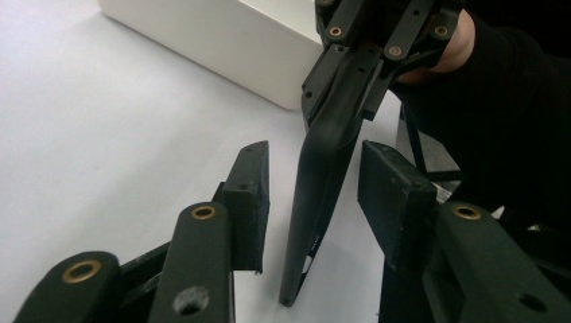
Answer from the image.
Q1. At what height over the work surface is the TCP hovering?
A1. 0.137 m

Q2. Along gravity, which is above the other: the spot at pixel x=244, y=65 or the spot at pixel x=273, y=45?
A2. the spot at pixel x=273, y=45

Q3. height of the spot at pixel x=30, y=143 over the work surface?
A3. 0.000 m

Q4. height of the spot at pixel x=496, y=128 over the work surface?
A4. 0.111 m

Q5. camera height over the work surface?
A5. 0.216 m

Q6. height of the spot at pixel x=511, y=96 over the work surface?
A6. 0.139 m

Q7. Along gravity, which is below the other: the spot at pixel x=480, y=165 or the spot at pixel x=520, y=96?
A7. the spot at pixel x=480, y=165

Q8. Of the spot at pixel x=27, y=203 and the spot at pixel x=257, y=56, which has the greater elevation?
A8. the spot at pixel x=257, y=56

